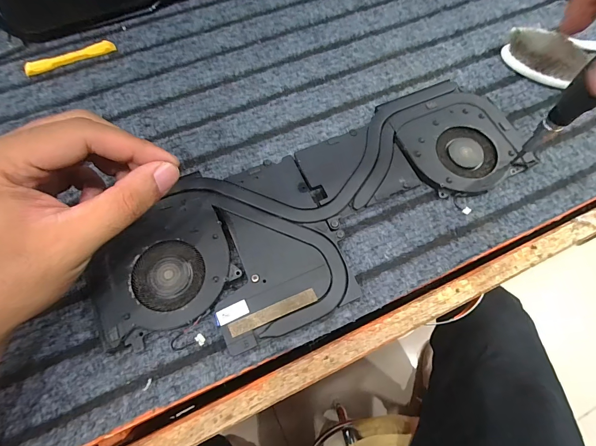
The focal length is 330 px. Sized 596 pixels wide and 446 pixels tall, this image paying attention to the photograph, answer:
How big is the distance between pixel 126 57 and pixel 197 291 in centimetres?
24.2

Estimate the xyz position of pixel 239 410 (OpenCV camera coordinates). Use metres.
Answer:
(-0.037, 0.119, 0.209)

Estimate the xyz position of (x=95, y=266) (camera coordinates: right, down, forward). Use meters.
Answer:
(-0.136, 0.030, 0.222)

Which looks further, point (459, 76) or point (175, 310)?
point (459, 76)

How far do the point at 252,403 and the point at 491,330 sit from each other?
15.69 inches

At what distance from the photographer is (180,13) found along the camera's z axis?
1.098ft

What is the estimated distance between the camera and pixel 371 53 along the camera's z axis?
1.045 ft

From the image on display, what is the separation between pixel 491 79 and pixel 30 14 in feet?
1.397

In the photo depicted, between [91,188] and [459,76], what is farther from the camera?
[459,76]

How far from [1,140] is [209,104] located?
172 millimetres

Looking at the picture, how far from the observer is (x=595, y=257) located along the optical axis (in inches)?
39.49

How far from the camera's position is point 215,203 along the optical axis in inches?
9.66

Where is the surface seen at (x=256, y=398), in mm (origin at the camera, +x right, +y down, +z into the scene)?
(-27, 113, 211)

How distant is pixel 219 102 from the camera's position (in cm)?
29.5

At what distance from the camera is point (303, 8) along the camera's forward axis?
0.341 metres

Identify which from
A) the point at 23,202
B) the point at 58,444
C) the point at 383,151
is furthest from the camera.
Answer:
the point at 383,151

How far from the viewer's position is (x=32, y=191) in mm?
153

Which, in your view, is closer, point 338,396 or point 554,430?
point 554,430

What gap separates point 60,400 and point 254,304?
0.133 metres

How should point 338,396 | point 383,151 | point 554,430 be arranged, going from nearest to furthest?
1. point 383,151
2. point 554,430
3. point 338,396

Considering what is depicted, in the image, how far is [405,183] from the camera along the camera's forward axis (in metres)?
0.253

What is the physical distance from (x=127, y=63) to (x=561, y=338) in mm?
1219

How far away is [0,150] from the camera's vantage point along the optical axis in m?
0.141
